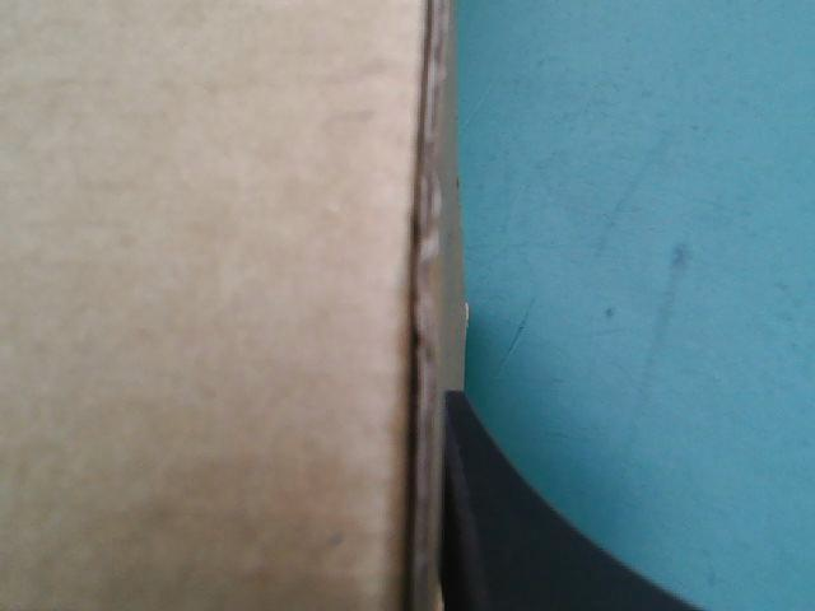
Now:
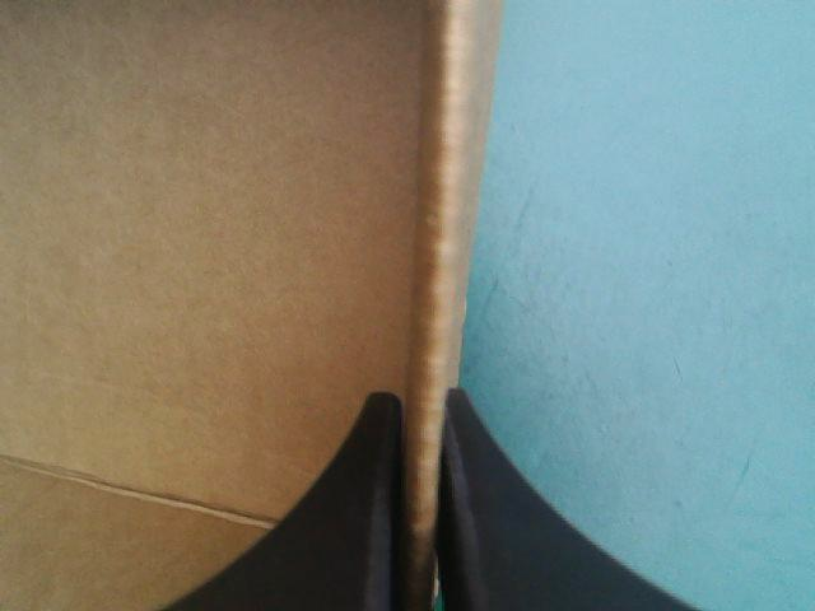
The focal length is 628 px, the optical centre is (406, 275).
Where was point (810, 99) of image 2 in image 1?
out of view
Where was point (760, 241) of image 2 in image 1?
[566, 81]
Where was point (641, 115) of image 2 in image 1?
out of view
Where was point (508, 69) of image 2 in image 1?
out of view
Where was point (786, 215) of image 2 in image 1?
[596, 53]
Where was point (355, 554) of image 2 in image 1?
on the gripper
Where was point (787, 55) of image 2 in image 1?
out of view
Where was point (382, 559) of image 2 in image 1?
on the gripper
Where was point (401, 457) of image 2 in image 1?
on the gripper
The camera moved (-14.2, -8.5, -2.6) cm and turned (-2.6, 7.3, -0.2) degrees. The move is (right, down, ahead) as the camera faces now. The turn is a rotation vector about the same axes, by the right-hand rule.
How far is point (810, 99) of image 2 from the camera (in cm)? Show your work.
In image 1: out of view, so can't triangulate
Depth by eye ≈ 33.4 cm
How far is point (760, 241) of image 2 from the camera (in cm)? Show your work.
In image 1: (566, 81)
Lens distortion: small
With the camera's turn undone = (566, 81) rotated by (2.6, -7.3, 0.2) degrees = (485, 55)
Disparity in x = 485 - 760 = -275 px
Pixels from centre = 485 - 406 = 79 px
Depth = (focal length * move right - pixels from centre * move ahead) / disparity = (628 * (-14.2) - 79 * (-2.6)) / (-275) = (-8917.6 - (-205.4)) / (-275) = -8712.2 / (-275) = 31.7 cm
